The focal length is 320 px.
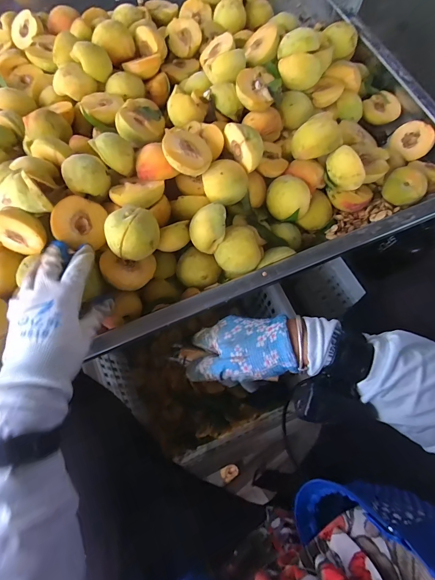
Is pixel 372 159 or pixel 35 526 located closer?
pixel 35 526

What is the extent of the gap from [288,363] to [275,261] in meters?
0.141

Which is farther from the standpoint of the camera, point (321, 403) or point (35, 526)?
point (321, 403)

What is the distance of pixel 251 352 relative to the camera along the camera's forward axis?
1.047 feet

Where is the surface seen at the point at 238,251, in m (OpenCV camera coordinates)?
(0.025, -0.047, 0.384)

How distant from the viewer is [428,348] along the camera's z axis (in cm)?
31.6

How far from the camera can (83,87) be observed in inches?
18.85

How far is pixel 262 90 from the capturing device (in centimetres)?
43.4

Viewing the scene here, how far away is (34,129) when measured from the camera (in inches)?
16.55

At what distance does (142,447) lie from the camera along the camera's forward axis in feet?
1.339

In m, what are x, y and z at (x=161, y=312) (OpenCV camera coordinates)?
(-0.069, 0.027, 0.390)

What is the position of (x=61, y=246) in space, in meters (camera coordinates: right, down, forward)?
(-0.178, -0.051, 0.359)

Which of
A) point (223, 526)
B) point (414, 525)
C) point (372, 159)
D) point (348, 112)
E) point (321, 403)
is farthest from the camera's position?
point (348, 112)

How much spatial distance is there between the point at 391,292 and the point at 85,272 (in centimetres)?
71.7

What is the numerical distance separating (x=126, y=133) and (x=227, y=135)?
0.137m

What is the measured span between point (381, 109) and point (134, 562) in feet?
2.319

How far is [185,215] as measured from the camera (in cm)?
41.8

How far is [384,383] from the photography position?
299 millimetres

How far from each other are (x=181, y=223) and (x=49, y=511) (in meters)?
0.308

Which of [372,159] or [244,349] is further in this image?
[372,159]

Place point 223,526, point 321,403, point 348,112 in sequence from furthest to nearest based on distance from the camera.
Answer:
point 348,112, point 223,526, point 321,403

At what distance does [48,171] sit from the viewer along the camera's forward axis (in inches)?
15.11

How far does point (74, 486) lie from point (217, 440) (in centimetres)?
43.3
